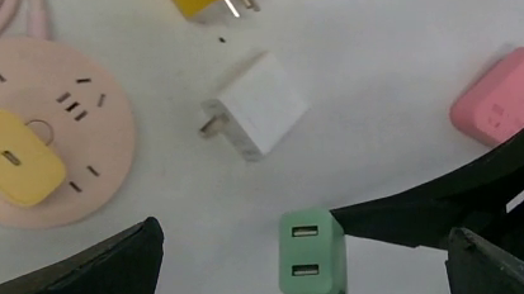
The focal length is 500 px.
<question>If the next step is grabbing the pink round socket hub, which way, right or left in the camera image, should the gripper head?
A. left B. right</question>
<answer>A.</answer>
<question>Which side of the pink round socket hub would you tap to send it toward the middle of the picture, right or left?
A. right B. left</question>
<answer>B.</answer>
